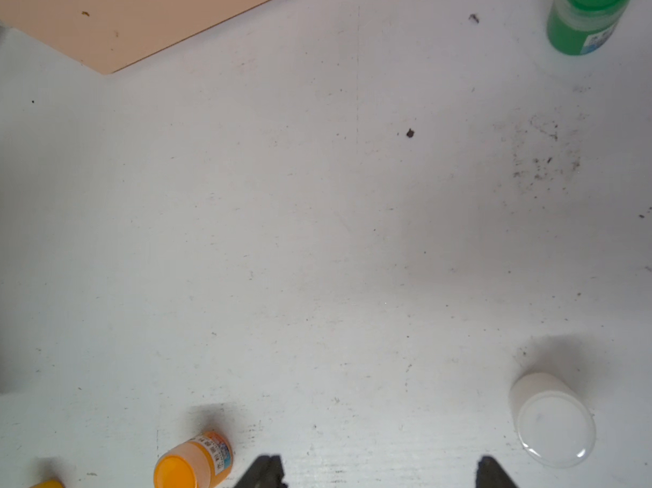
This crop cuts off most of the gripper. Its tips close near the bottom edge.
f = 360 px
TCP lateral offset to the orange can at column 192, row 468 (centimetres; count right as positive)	-10.7
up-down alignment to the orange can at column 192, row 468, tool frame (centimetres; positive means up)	-10.8
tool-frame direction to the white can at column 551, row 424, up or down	down
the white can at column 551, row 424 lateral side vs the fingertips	right
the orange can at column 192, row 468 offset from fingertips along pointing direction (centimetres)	8.0
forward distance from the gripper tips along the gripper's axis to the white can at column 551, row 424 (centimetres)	5.5
